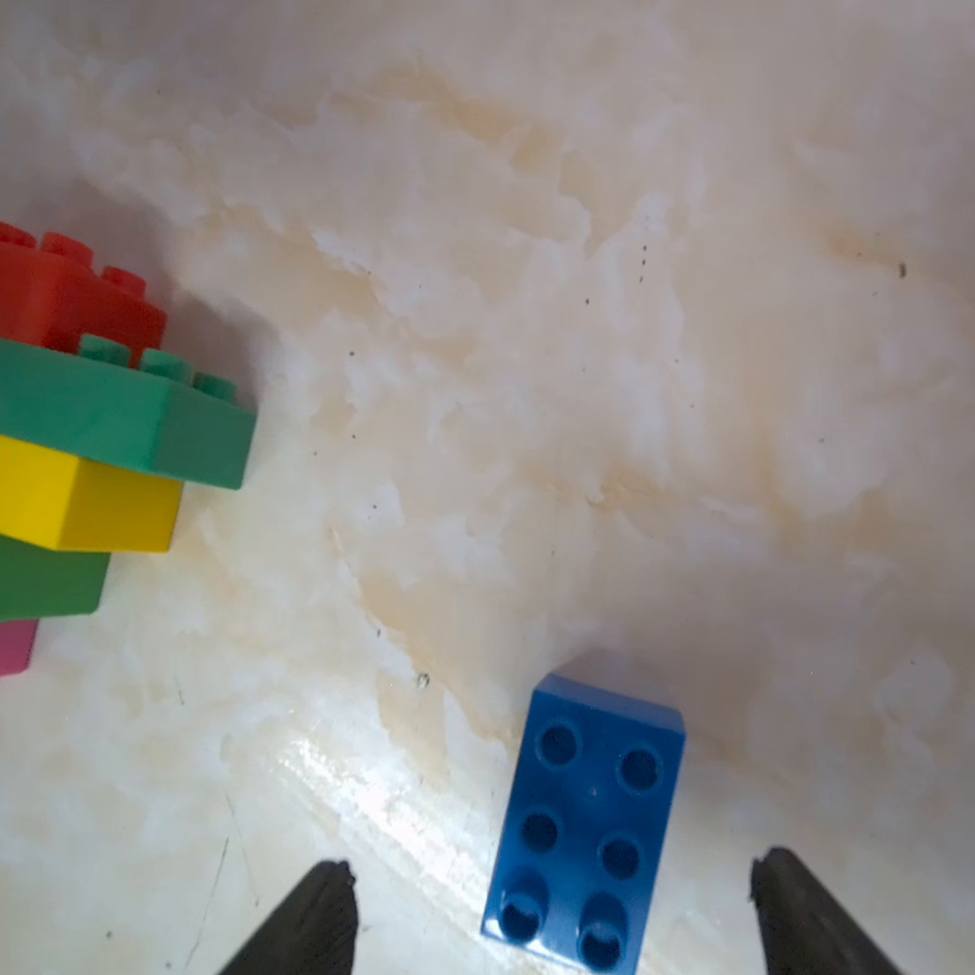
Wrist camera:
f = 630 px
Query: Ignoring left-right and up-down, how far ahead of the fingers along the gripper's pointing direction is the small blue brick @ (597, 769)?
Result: ~0.030 m
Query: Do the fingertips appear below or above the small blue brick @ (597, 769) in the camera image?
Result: Below
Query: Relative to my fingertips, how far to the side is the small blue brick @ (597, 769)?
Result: Right 0.007 m
